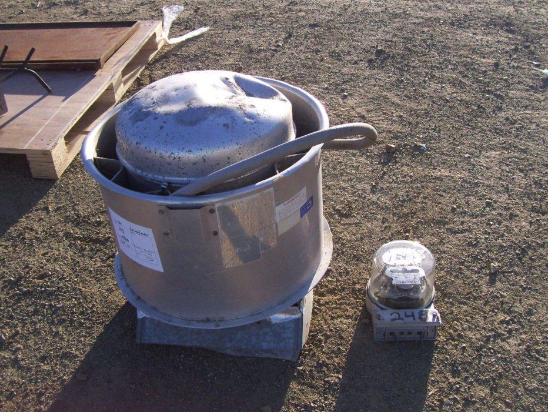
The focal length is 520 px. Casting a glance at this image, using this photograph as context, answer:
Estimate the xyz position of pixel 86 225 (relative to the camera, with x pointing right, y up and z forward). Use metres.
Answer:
(-1.11, -0.11, 3.13)

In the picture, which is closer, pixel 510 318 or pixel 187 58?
pixel 510 318

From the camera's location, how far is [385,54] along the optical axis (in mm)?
4637

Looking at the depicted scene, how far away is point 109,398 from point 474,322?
167 centimetres

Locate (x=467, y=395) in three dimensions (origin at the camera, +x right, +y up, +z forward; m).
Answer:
(0.80, -0.79, 2.16)

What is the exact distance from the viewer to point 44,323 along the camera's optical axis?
2557 millimetres

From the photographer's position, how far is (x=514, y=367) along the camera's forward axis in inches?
88.4

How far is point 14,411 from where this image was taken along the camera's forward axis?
220 centimetres

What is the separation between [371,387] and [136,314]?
45.8 inches

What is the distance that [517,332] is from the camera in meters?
2.39

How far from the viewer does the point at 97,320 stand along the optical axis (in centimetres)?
256

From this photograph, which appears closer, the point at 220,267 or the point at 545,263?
the point at 220,267

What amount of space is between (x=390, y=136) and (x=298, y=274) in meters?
1.86

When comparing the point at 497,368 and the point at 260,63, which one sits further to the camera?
the point at 260,63

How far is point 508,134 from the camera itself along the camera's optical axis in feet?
12.0

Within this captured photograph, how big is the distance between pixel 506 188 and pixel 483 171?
20 centimetres

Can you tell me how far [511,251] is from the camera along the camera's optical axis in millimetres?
2780

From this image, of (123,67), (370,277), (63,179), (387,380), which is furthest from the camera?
(123,67)

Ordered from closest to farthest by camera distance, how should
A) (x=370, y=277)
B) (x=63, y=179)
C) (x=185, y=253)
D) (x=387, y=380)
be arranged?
1. (x=185, y=253)
2. (x=387, y=380)
3. (x=370, y=277)
4. (x=63, y=179)

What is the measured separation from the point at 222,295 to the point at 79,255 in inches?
50.3

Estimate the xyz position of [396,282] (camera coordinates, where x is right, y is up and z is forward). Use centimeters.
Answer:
(54, -34, 230)

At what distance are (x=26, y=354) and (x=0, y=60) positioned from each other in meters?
2.41

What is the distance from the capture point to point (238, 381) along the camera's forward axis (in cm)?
226
